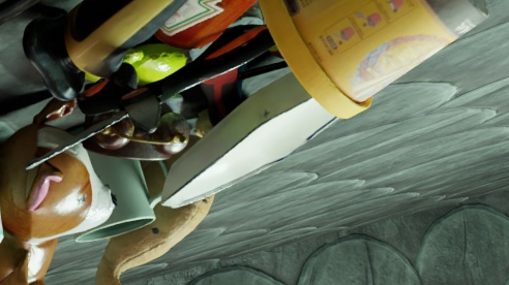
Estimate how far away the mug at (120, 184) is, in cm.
96.2
